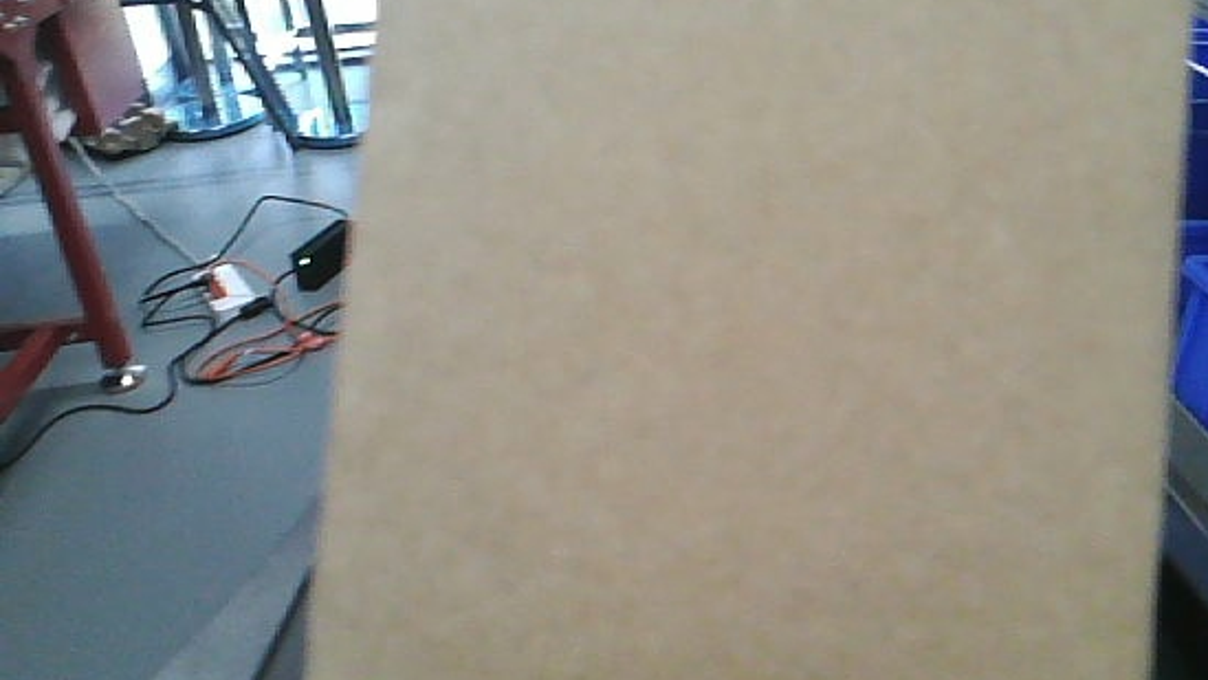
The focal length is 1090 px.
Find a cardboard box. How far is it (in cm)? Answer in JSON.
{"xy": [758, 267], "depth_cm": 6.5}
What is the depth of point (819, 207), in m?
0.065
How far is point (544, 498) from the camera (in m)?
0.070
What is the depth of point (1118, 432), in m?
0.070
